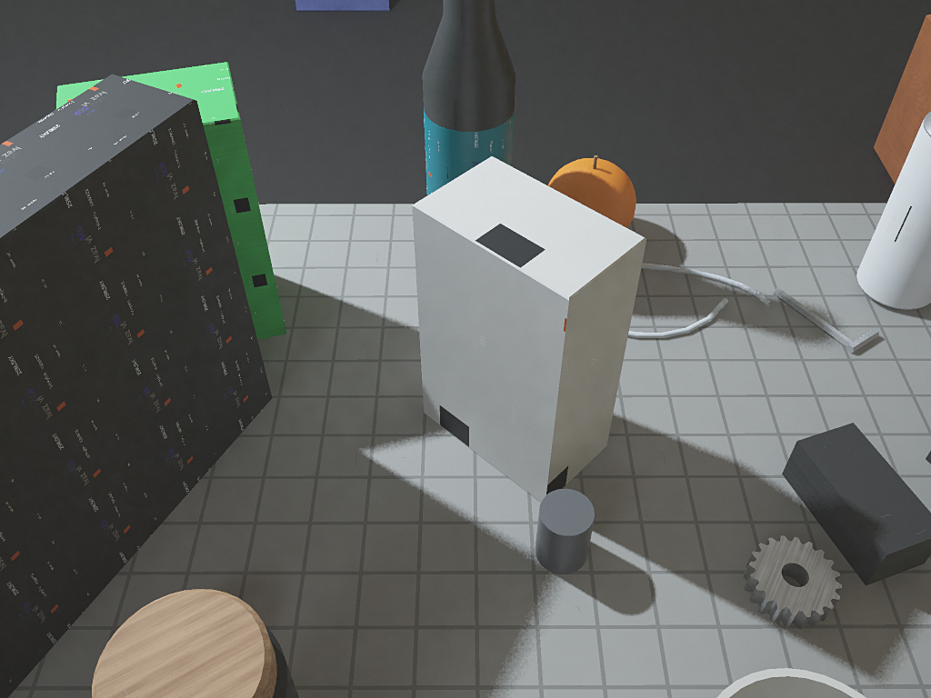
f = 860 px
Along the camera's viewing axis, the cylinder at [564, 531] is 44 cm out.
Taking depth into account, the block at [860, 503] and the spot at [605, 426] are 14 cm apart.
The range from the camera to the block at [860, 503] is 46 cm.
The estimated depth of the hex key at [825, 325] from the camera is 59 cm.
